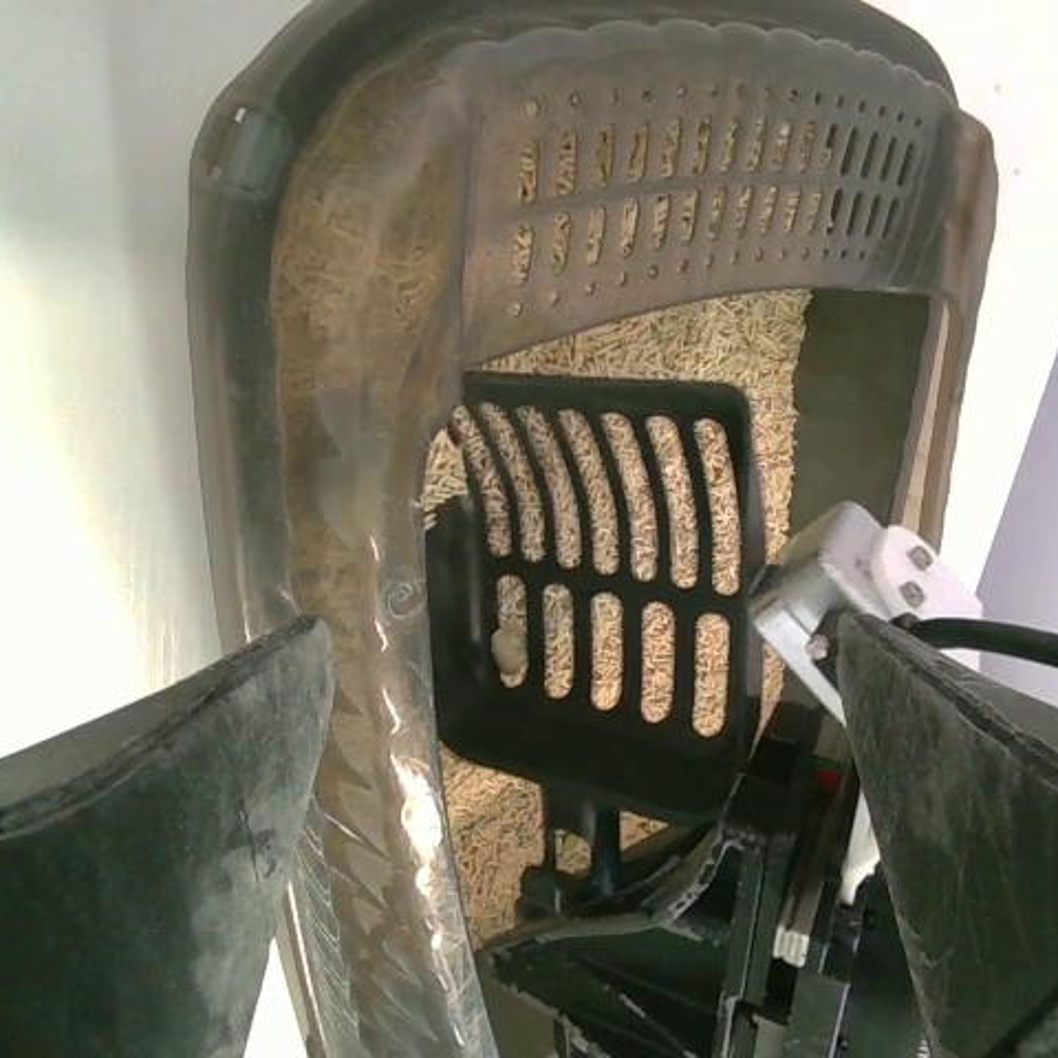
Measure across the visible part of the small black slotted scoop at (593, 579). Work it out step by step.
True span: about 11.0 cm
Endpoints: (585, 802), (602, 379)
Span in the image = sqrt((602 - 585)^2 + (802 - 379)^2) = 423 px
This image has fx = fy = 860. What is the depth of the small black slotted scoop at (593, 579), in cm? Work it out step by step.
Depth = focal length * true span / span in the image = 860 * 11.0 / 423 = 22.4 cm
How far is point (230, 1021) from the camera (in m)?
0.11
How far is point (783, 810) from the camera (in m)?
0.19
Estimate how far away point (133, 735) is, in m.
0.09
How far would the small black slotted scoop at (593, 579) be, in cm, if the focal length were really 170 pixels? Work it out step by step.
Depth = focal length * true span / span in the image = 170 * 11.0 / 423 = 4.4 cm
